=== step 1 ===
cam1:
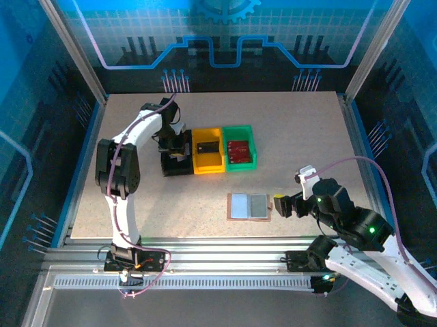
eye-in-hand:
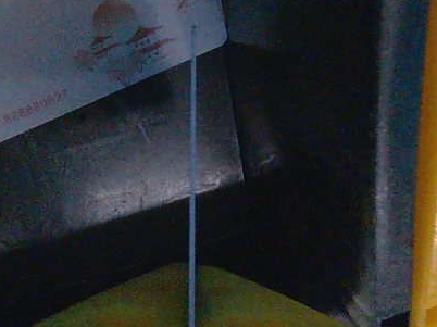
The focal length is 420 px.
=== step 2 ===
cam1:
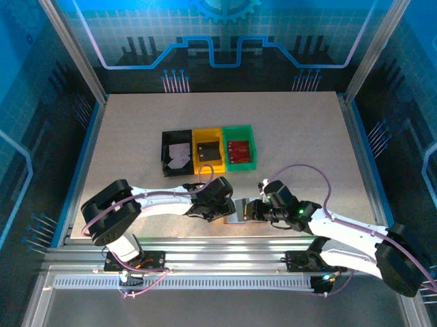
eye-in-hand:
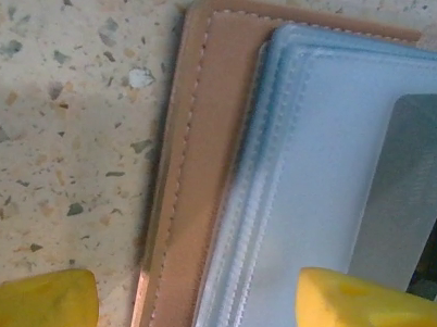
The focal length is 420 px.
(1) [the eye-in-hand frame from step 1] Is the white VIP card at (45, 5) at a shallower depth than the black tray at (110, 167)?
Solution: Yep
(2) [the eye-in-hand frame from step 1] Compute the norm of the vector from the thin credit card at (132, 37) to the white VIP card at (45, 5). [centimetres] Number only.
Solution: 2.6
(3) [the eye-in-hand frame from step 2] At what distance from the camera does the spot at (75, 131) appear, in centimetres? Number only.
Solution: 7.5
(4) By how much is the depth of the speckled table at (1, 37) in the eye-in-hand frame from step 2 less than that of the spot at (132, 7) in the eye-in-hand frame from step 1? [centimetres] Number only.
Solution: 5.6
